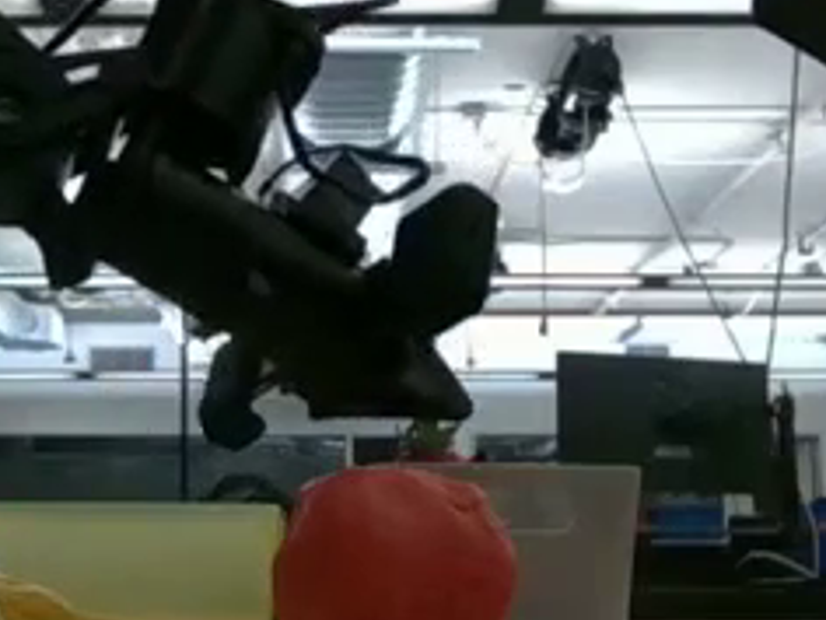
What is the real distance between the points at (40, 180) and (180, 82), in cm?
7.2
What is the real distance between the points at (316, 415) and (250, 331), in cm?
6.5
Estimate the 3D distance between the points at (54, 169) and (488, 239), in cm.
17.6
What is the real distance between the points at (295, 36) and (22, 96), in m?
0.12
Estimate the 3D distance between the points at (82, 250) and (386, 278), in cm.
12.4
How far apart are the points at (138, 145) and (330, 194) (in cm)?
9.7
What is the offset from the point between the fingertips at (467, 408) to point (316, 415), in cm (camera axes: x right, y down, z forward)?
-7.5, 0.4, -2.6
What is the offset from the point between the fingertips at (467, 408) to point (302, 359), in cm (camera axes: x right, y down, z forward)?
-8.1, -2.0, -6.1
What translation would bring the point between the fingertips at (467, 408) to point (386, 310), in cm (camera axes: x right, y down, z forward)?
-4.6, -3.8, -9.8
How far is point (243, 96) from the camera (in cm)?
47.7
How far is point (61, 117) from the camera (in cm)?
44.3
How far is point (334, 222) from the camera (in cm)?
51.1
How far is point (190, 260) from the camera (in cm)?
47.1
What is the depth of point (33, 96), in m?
0.44
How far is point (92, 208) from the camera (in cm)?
45.6
